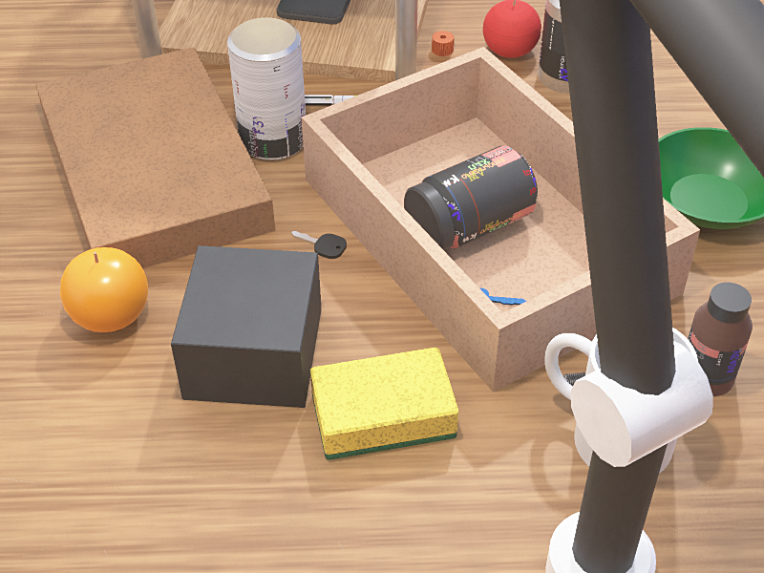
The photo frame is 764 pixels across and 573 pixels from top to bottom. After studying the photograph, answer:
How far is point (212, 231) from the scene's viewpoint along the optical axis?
3.369 feet

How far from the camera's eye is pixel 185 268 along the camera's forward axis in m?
1.025

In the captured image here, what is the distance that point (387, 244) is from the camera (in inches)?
39.16

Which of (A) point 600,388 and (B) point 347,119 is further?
(B) point 347,119

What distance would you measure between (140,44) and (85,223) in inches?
11.39

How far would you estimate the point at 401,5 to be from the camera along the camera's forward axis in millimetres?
1127

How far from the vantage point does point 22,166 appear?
112.0cm

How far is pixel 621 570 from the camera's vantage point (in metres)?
0.771

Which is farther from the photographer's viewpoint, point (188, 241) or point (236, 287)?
point (188, 241)

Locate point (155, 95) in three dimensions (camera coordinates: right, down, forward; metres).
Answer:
(-0.219, -0.184, 1.131)

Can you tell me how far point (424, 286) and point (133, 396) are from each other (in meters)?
0.250

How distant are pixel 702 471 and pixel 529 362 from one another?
15.5 cm

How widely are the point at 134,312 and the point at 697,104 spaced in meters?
0.603

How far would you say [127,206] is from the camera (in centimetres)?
102.3

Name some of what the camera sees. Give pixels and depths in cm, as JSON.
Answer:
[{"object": "jar", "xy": [474, 197], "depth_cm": 99.4}, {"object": "key", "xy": [325, 244], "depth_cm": 104.0}]

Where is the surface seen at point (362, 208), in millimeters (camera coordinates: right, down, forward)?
(-17, -67, 1011)

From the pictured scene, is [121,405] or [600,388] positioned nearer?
[600,388]

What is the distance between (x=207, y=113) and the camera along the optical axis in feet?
3.649
